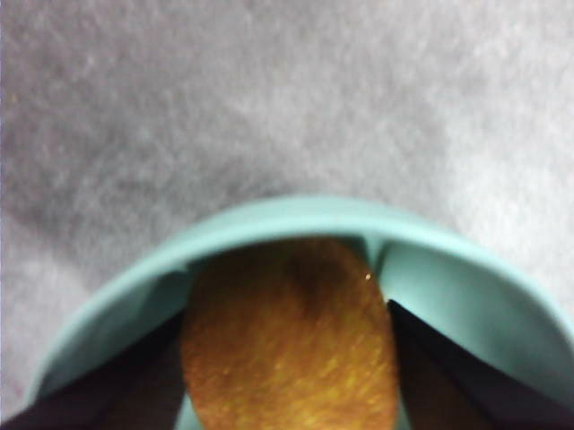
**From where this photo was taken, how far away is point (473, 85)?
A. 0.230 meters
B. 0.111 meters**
B

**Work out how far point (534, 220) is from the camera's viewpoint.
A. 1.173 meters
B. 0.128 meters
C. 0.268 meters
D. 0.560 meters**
B

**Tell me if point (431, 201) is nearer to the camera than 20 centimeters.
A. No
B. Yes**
B

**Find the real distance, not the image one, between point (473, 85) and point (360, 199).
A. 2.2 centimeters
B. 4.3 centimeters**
B

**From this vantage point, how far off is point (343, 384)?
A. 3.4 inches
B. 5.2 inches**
A

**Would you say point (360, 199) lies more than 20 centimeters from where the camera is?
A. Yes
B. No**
B

